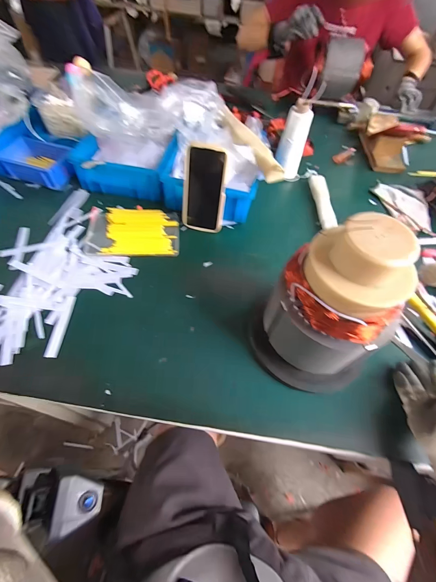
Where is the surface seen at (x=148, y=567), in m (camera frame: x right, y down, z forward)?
(-0.104, 0.412, 0.402)

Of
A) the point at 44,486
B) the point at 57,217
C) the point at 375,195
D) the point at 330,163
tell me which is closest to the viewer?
the point at 44,486

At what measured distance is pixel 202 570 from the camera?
35.0cm

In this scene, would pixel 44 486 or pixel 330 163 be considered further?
pixel 330 163

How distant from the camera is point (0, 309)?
0.455 m

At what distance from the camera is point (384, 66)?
178.7 centimetres

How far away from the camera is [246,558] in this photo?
380mm

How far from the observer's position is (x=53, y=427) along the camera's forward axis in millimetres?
1067

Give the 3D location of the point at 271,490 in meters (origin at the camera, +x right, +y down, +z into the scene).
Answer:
(0.193, 0.727, 0.981)

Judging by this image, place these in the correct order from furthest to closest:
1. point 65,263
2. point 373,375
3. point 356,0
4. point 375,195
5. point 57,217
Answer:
point 356,0 > point 375,195 > point 57,217 > point 65,263 > point 373,375

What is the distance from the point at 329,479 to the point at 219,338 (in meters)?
0.940

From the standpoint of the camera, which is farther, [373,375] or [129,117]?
[129,117]

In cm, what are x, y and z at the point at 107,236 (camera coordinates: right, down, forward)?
(-23.2, -11.4, 56.3)

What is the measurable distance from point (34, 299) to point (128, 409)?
0.259 meters

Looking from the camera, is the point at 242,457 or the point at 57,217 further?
the point at 242,457

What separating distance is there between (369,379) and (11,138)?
0.886 m

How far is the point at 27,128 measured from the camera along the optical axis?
2.053ft

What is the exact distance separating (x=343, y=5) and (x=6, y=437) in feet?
6.491

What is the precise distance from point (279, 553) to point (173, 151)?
0.784 meters

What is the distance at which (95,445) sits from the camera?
41.07 inches

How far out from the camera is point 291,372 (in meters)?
0.431

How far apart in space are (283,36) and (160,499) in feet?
4.549

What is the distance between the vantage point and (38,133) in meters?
0.648
